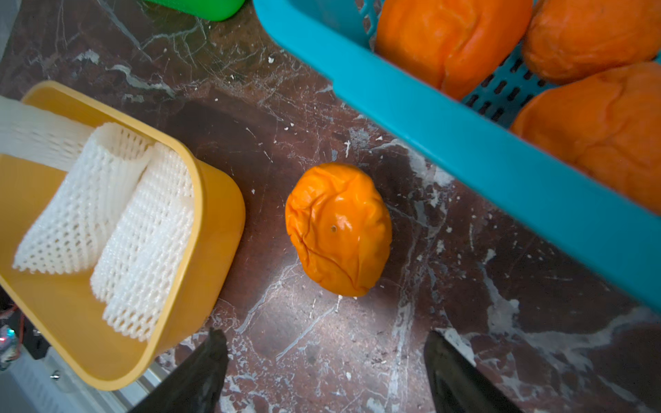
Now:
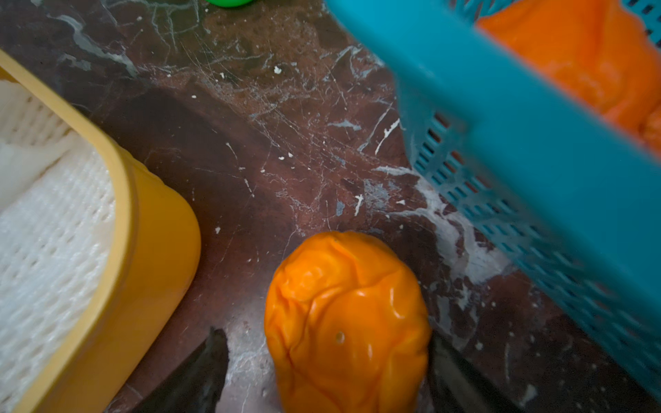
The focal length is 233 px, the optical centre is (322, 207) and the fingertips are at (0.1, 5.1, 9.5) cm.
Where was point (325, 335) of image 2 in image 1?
[324, 228]
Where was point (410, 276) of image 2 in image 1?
[368, 180]
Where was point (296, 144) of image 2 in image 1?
[295, 114]
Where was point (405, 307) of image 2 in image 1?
[364, 196]
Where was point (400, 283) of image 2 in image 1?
[359, 183]
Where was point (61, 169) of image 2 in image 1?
[150, 172]
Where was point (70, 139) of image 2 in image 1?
[149, 151]
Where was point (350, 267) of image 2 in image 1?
[328, 181]
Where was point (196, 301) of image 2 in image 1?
[249, 240]
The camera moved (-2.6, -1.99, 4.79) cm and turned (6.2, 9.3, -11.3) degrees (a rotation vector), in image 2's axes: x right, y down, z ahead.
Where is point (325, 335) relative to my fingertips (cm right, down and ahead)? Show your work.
Same point in image 1: (324, 228)
Lens distortion: small
Without the rotation = (324, 228) rotated by (-6.2, -9.3, 11.3) degrees = (279, 250)
Shift in y = 250 - 335 = -85 px
Pixels from centre = 250 - 207 = 43 px
Depth = (focal length · move down - pixels from centre · move ahead) / shift = (233 · (-1.99) - 43 · 4.79) / (-85) = (-463.67 - 205.97) / (-85) = -669.64 / (-85) = 7.9 cm
Right of the camera ≈ 0.1 cm
Down from the camera ≈ 4.0 cm
Offset = (right, down, depth) - fingertips = (0.1, 4.0, 7.9) - (0.1, 5.1, 9.5) = (0.0, -1.1, -1.6) cm
Would the fingertips close on that exact spot? maybe
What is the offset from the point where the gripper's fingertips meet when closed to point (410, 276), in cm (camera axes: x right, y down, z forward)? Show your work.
Same point in image 1: (368, 180)
Lens distortion: small
Without the rotation = (368, 180) rotated by (-6.2, -9.3, 11.3) degrees = (331, 211)
Shift in x = 331 - 410 = -79 px
Pixels from centre = 331 - 322 = 9 px
Depth = (focal length · move right - pixels from centre · move ahead) / shift = (233 · (-2.6) - 9 · 4.79) / (-79) = (-605.8 - 43.11) / (-79) = -648.91 / (-79) = 8.2 cm
Right of the camera = (x - centre x) · depth / focal length = (410 - 322) · 8.2 / 233 = 3.1 cm
Down from the camera = (y - centre y) · depth / focal length = (276 - 207) · 8.2 / 233 = 2.4 cm
Offset = (right, down, depth) - fingertips = (3.1, 2.4, 8.2) - (0.1, 5.1, 9.5) = (3.0, -2.7, -1.3) cm
Would the fingertips close on that exact spot? no
